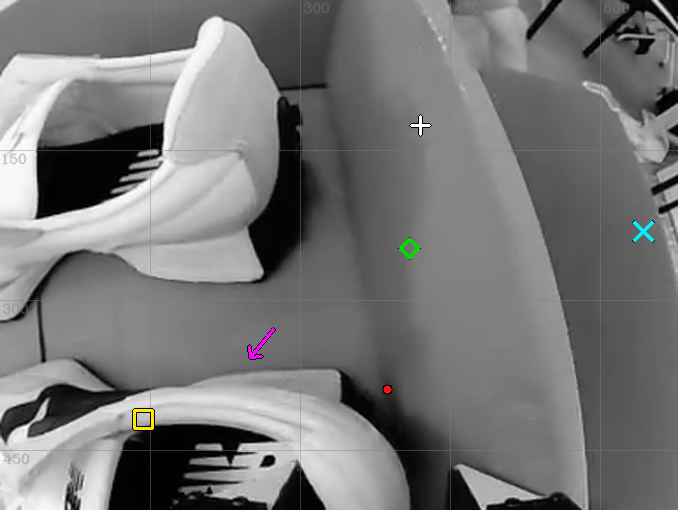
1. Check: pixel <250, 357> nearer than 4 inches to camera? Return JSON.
{"answer": false}
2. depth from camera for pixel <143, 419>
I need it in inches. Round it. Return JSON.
{"answer_in": 4}
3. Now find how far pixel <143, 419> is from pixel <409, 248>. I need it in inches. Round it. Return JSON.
{"answer_in": 4}
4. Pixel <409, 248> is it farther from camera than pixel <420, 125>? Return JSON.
{"answer": true}
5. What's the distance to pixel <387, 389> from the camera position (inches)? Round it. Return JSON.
{"answer_in": 7}
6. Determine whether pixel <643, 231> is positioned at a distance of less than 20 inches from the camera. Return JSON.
{"answer": true}
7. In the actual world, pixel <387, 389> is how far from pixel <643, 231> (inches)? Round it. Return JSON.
{"answer_in": 11}
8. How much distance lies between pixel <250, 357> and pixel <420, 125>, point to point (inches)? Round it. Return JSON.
{"answer_in": 6}
